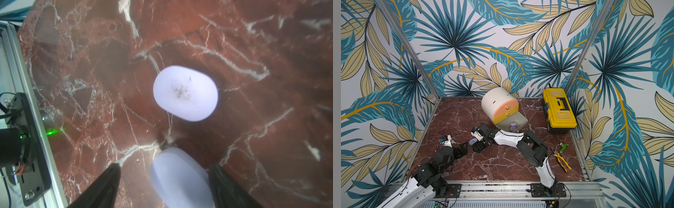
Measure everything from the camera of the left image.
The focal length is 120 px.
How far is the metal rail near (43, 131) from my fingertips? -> About 0.261 meters
